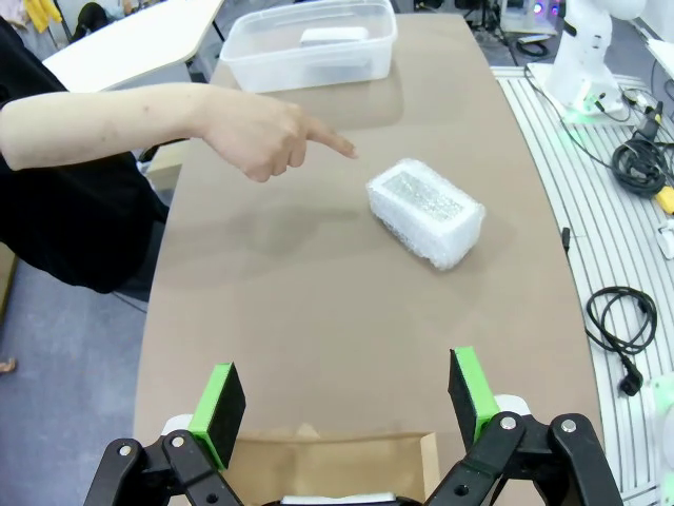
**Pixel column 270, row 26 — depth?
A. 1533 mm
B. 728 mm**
B.

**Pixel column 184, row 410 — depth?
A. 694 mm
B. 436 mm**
B.

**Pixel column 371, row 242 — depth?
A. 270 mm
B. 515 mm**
B.

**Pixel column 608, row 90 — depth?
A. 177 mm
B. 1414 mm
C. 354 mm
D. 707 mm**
D.

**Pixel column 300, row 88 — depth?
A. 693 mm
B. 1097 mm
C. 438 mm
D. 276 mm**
A.

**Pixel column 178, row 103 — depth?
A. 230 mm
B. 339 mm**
B.

